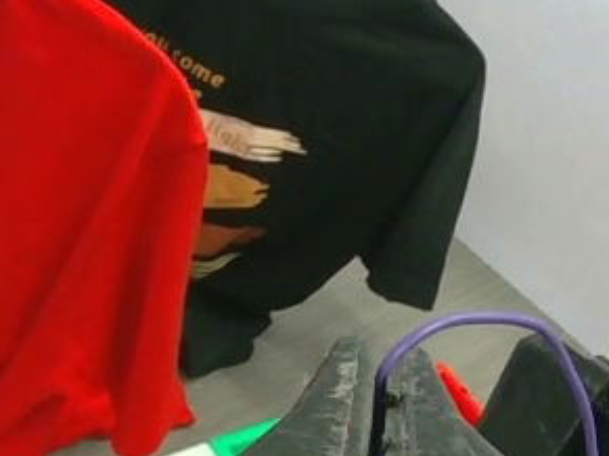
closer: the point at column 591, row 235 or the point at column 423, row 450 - The point at column 423, row 450
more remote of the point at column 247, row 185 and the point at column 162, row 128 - The point at column 247, row 185
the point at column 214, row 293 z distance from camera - 84.9 cm
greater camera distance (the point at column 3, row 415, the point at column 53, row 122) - The point at column 3, row 415
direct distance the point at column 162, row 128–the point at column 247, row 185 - 28.6 cm
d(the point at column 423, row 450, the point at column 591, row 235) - 95.0 cm
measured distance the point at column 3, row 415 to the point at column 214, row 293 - 28.2 cm
